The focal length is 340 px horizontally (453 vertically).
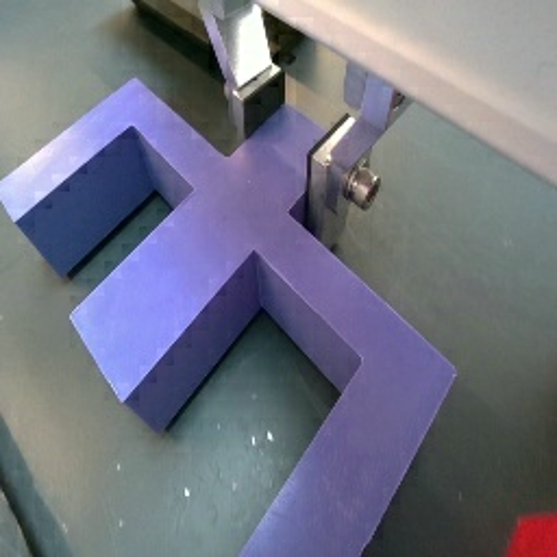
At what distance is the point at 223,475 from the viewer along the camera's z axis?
0.383ft

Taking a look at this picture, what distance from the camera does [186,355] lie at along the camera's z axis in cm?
11.8

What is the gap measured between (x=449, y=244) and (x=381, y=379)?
7.5 cm

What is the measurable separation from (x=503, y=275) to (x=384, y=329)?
7.2 cm

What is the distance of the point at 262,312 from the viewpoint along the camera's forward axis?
140mm

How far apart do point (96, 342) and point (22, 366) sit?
0.177ft

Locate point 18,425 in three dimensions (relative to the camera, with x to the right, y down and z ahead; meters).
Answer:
(-0.096, 0.042, 0.128)

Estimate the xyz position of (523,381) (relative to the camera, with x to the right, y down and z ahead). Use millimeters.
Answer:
(92, 29, 123)

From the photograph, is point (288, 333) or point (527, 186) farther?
point (527, 186)

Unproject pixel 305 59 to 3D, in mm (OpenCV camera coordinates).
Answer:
(20, -100, 206)

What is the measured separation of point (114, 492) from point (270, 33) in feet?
0.649

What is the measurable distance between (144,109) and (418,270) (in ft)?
0.445

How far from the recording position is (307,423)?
0.122 m

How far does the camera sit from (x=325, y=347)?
0.116m

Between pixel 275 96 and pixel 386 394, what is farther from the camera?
pixel 275 96

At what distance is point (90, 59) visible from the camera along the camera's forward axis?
0.220 meters

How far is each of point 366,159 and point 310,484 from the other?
85 mm

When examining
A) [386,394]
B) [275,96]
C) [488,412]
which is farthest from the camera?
[275,96]

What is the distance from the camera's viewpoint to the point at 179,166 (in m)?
0.142

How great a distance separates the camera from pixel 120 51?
22.2 centimetres

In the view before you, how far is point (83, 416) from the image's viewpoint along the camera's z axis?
0.419 feet

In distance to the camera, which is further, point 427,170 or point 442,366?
point 427,170

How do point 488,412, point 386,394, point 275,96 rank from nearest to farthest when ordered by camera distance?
point 386,394
point 488,412
point 275,96
